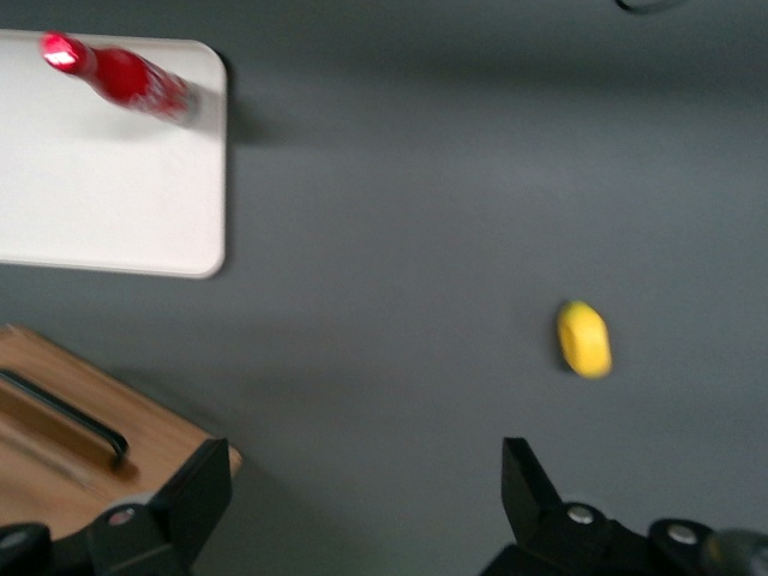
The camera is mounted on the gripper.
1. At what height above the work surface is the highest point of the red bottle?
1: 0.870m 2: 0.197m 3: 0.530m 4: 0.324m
2
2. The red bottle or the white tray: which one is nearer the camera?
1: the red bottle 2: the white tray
1
